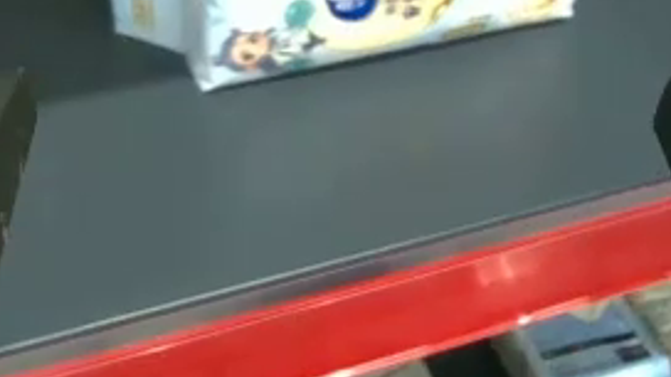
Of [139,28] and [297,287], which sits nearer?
[297,287]

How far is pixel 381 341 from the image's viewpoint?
337 millimetres

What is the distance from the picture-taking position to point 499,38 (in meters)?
0.42

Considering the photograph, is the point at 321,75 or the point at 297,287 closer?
the point at 297,287

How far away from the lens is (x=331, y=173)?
1.161 feet

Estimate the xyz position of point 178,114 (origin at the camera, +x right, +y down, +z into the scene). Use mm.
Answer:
(-74, -35, 379)

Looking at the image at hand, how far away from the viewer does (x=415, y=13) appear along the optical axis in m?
0.39

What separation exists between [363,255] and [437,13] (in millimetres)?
135

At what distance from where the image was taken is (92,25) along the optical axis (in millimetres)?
427

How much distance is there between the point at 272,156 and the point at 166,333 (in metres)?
0.10

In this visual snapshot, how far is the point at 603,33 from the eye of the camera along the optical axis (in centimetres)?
42.5

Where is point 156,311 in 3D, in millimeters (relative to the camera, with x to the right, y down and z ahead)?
(-67, 46, 303)

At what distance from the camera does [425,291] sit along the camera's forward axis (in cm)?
32.9

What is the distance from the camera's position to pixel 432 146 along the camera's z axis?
1.203 ft

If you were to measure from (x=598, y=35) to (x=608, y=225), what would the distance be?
123 millimetres

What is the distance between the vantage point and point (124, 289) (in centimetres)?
31.1

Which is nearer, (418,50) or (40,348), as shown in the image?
(40,348)

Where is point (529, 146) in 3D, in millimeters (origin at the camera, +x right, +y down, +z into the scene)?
(85, -19, 367)

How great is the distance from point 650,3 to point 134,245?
304 millimetres

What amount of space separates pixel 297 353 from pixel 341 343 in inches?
0.73

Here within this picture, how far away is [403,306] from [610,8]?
0.718 feet
